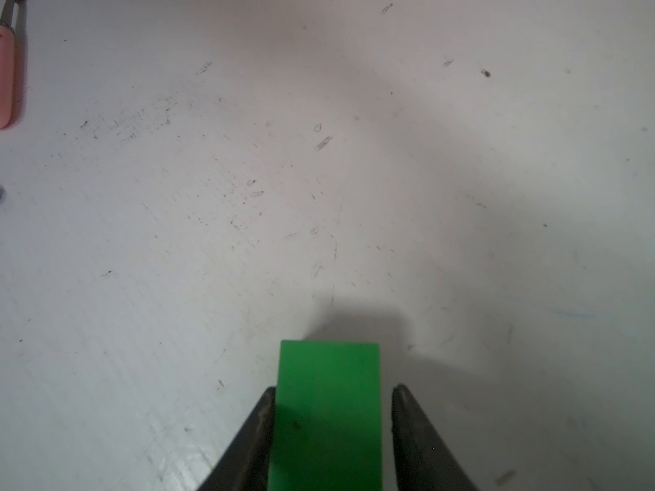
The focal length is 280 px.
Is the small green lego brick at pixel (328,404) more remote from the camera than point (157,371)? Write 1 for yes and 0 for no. 0
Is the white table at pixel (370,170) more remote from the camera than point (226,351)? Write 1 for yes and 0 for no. 1
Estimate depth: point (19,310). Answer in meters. About 0.129 meters from the camera.
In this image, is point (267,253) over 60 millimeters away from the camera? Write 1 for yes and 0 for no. 1
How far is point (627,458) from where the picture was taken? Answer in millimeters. Its depth is about 98 millimeters.
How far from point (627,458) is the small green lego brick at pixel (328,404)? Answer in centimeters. They're about 11.5 centimeters apart.
